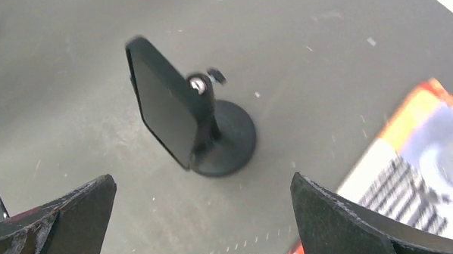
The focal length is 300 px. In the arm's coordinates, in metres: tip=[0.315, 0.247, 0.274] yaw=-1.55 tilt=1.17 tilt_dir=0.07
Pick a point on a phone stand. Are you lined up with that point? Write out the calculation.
Phone stand: pixel (221, 125)
Spot straight below the gripper: (226, 211)
Error right in the picture ≈ -0.005 m
Error up in the picture ≈ 0.117 m
Picture right, in the arm's axes = (cos(yaw), sin(yaw)) = (cos(-1.55), sin(-1.55)) = (0.021, -1.000)
Picture up, in the arm's axes = (-sin(yaw), cos(yaw)) = (1.000, 0.021)
Move = error right × picture right + error up × picture up = -0.005 × (0.021, -1.000) + 0.117 × (1.000, 0.021) = (0.117, 0.007) m
Goal = tip + move = (0.315, 0.247) + (0.117, 0.007) = (0.432, 0.254) m
Distance to move = √(0.117² + 0.007²) = 0.117 m
Lined up (within 0.02 m)? 0.117 ≥ 0.02, so no
